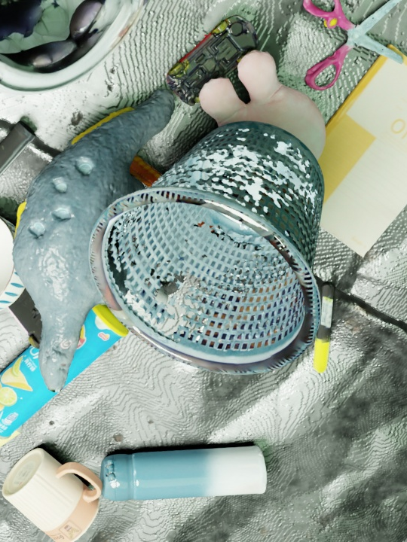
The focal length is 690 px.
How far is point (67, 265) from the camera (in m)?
0.691
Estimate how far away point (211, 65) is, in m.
0.731
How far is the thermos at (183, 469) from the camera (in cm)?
93.5
